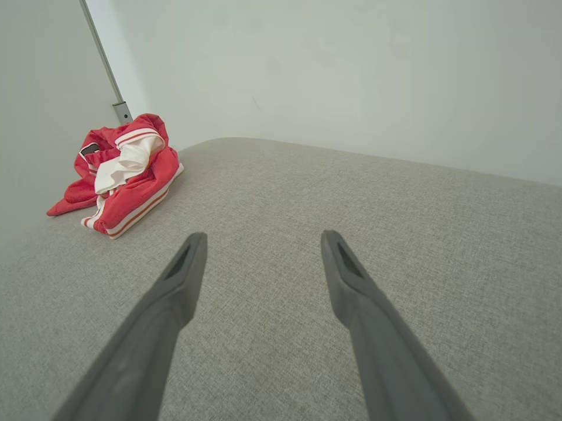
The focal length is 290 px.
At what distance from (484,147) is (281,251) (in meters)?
0.416

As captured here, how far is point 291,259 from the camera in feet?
0.729

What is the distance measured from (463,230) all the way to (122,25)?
3.574 ft

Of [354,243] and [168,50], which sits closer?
[354,243]

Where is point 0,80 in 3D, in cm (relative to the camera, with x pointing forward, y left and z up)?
(71.7, 72.6, 33.8)

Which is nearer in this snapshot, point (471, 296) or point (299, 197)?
point (471, 296)

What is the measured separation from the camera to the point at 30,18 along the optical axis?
73.7cm

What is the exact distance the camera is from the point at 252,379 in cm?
15.2

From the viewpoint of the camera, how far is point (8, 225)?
2.602 ft

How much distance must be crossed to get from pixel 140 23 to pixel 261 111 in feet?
1.576

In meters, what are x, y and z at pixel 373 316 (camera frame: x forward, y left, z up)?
(0.073, -0.024, -0.028)

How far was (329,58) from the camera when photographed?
1.820 ft

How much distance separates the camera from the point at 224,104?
77.5 cm

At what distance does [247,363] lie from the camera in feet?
0.524

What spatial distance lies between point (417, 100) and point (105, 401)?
1.841ft

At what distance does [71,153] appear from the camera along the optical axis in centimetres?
87.7

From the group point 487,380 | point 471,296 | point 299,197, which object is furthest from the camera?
point 299,197

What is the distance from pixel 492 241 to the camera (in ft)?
0.693

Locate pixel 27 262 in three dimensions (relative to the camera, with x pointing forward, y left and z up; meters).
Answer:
(0.299, 0.281, -0.057)

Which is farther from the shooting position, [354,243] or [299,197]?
[299,197]

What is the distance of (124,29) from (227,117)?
46.8 cm

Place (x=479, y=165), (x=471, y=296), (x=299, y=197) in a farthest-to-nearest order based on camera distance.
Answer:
(x=479, y=165) > (x=299, y=197) > (x=471, y=296)

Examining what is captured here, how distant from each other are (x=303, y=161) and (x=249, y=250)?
19.4cm
